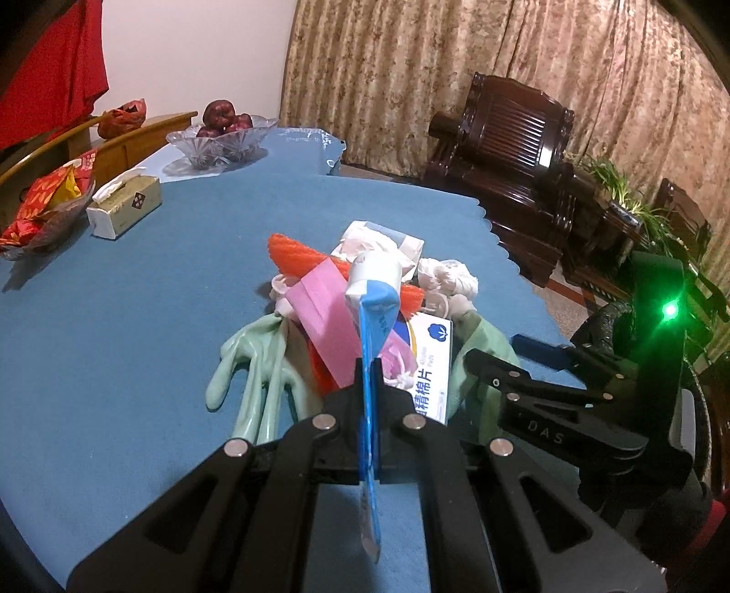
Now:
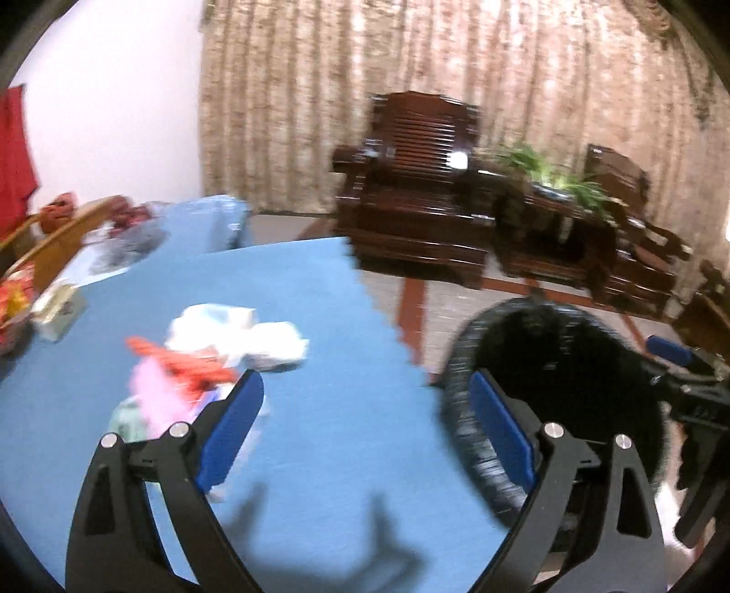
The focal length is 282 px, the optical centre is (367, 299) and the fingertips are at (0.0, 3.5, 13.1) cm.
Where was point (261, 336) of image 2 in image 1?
[447, 271]
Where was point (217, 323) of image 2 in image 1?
[395, 245]
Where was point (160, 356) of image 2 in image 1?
[335, 265]
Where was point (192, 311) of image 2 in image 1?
[363, 226]
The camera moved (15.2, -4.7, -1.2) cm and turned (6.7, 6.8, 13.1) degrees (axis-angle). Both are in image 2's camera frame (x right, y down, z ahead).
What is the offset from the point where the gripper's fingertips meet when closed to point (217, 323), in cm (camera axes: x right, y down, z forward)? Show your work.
In image 1: (395, 245)
Lens distortion: too large to triangulate
Depth ≈ 29.9 cm
Right of the camera ≈ -17.7 cm
Down from the camera ≈ 2.8 cm
Offset = (right, down, depth) - fingertips = (-17.7, 2.8, 29.9) - (0.0, 3.5, 13.1) = (-17.7, -0.7, 16.8) cm
Between the fingers? no
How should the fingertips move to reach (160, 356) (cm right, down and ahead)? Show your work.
In image 1: (335, 265)
Lens distortion: too large to triangulate
Depth ≈ 21.5 cm
Right of the camera ≈ -20.1 cm
Down from the camera ≈ 5.5 cm
Offset = (right, down, depth) - fingertips = (-20.1, 5.5, 21.5) - (0.0, 3.5, 13.1) = (-20.1, 2.0, 8.4) cm
Between the fingers? no
